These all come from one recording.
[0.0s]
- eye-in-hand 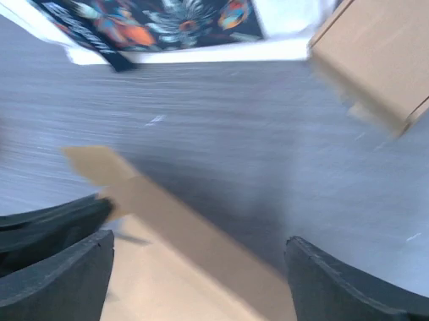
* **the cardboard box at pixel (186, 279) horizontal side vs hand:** Left.
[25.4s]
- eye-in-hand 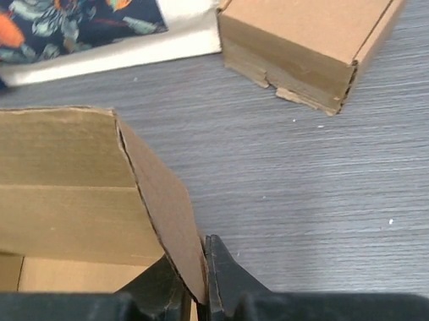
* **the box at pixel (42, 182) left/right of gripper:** Left.
